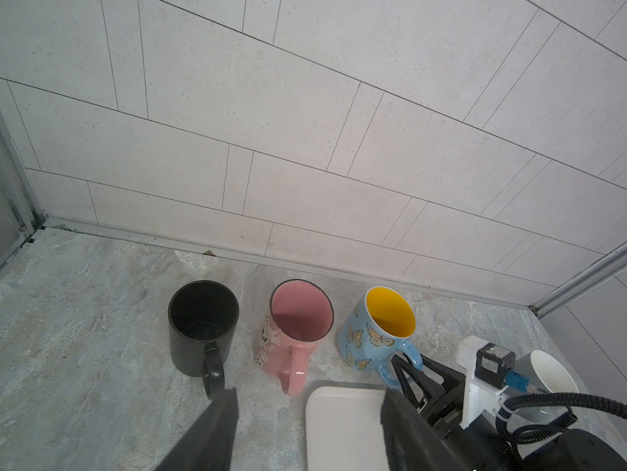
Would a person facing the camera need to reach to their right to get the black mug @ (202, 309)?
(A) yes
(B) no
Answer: (A)
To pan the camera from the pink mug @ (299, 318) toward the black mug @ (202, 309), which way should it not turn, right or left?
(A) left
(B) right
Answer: (B)
